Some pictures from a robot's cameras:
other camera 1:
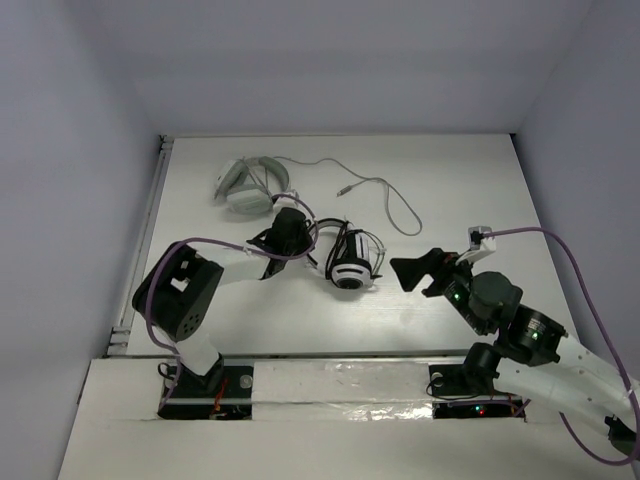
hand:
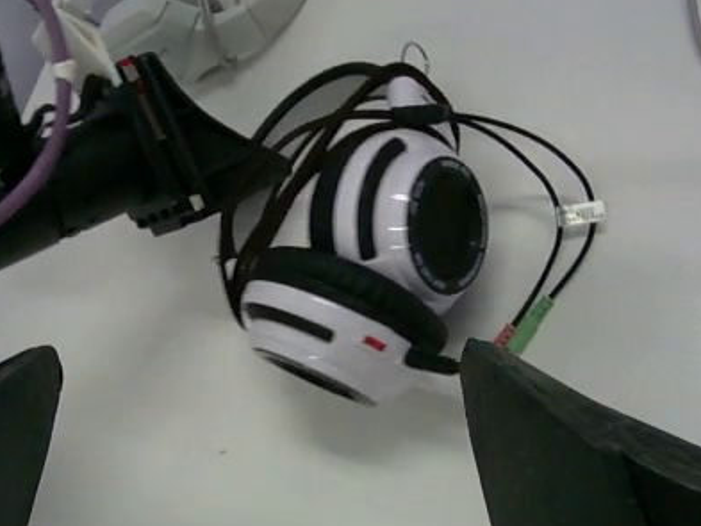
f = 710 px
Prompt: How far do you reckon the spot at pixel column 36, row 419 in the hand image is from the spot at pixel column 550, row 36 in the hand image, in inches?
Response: around 15.5 in

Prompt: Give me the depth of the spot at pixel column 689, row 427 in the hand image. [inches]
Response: around 12.6 in

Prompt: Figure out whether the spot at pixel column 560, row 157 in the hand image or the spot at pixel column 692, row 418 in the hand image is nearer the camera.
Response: the spot at pixel column 692, row 418 in the hand image

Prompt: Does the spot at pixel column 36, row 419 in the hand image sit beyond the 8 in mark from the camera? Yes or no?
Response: no

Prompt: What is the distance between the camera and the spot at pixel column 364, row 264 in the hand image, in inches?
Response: around 12.5 in

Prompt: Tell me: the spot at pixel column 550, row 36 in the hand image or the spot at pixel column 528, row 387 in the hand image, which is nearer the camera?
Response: the spot at pixel column 528, row 387 in the hand image

